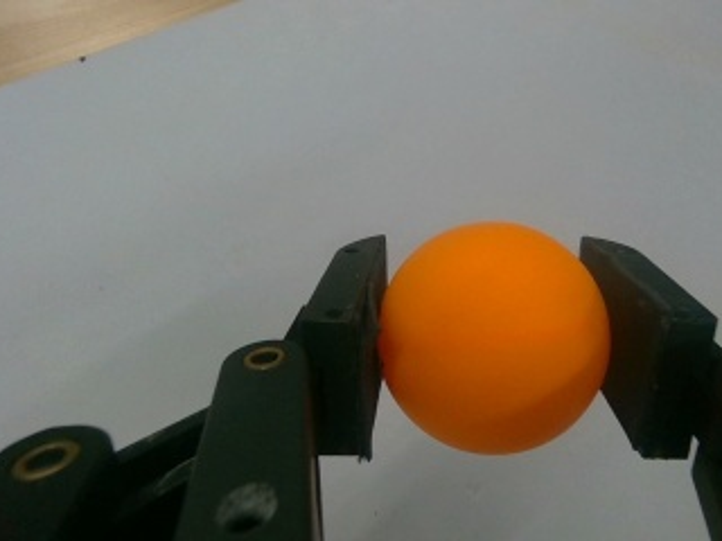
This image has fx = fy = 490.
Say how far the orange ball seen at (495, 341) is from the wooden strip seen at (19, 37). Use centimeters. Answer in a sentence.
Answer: The vector from the orange ball seen at (495, 341) to the wooden strip seen at (19, 37) has a length of 31.7 centimetres.
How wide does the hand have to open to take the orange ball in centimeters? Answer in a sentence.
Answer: Edge to edge, the orange ball spans 4.0 centimetres.
